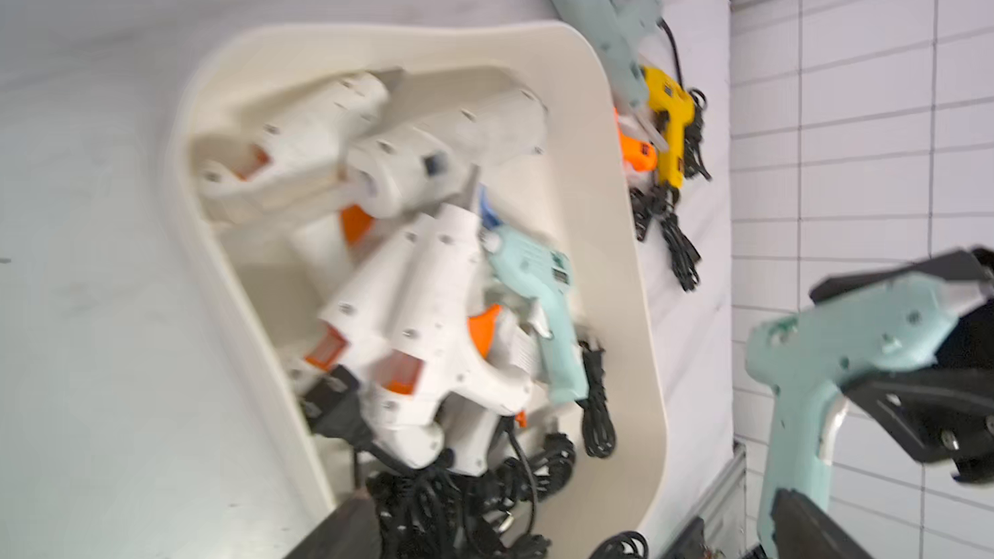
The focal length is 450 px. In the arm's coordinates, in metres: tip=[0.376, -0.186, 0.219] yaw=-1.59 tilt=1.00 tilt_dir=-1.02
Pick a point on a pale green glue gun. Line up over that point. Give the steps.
Pale green glue gun: at (535, 271)
Spot straight below the gripper: (230, 369)
Offset right in the picture ≈ 0.157 m
Offset up in the picture ≈ 0.042 m
Picture right, in the arm's axes = (cos(yaw), sin(yaw)) = (cos(-1.59), sin(-1.59)) = (-0.019, -1.000)
Picture up, in the arm's axes = (-sin(yaw), cos(yaw)) = (1.000, -0.019)
Move = offset right · picture right + offset up · picture up = 0.157 · (-0.019, -1.000) + 0.042 · (1.000, -0.019) = (0.039, -0.158) m
Goal = tip + move = (0.376, -0.186) + (0.039, -0.158) = (0.415, -0.344) m
Distance to move = √(0.039² + (-0.158)²) = 0.163 m
Lined up before moving (within 0.02 m)? 0.163 ≥ 0.02, so no
